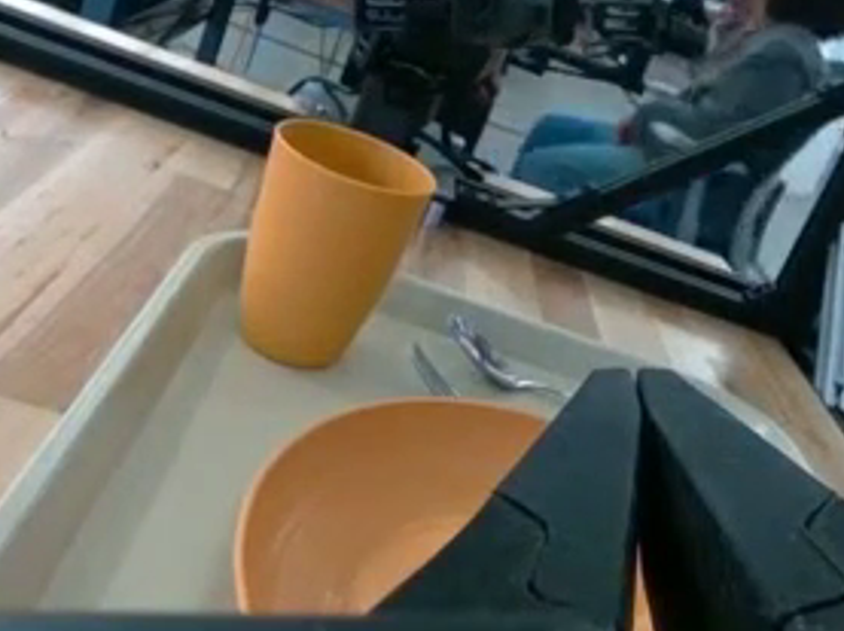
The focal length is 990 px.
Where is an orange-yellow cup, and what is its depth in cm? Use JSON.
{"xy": [345, 190], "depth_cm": 42.7}
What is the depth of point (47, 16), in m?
0.763
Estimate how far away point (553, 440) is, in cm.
8.6
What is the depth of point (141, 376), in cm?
38.7
